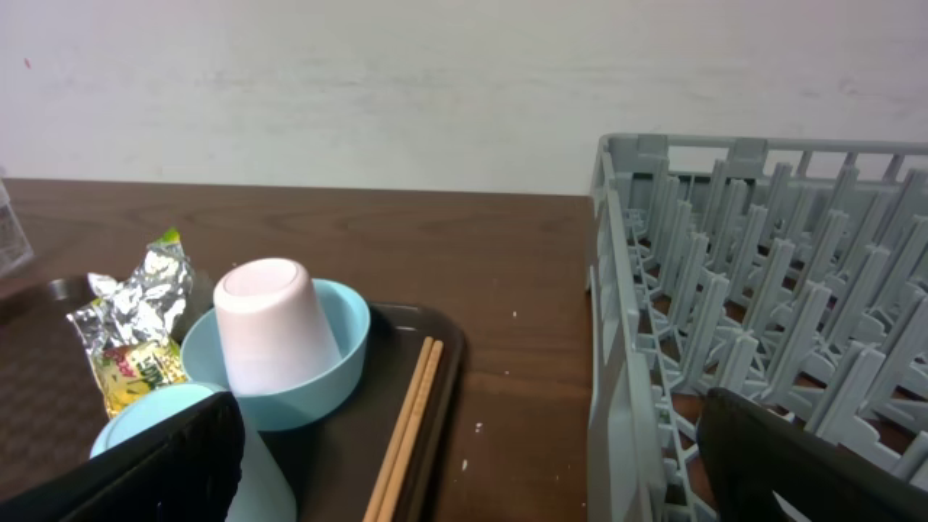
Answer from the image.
narrower than 30 millimetres, the white cup at pixel 276,331?
No
